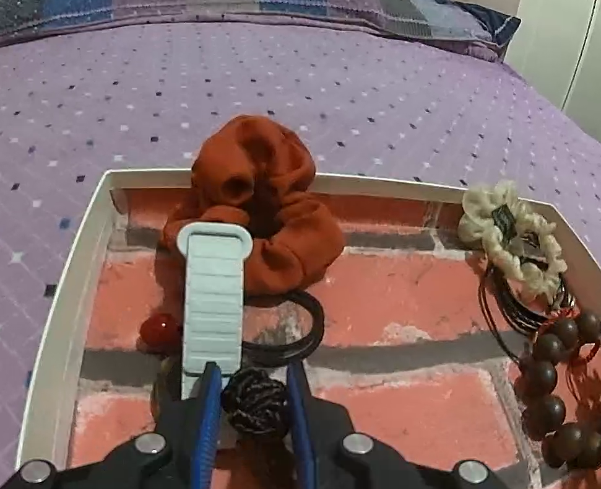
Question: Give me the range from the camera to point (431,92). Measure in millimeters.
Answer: Approximately 521 millimeters

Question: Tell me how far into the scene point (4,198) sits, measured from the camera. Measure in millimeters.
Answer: Approximately 206 millimeters

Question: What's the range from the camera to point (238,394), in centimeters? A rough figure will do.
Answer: Approximately 11 centimeters

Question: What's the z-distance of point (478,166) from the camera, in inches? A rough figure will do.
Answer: Approximately 14 inches

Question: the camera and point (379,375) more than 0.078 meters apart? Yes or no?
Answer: Yes

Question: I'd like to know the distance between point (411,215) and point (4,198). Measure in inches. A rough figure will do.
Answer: Approximately 11 inches

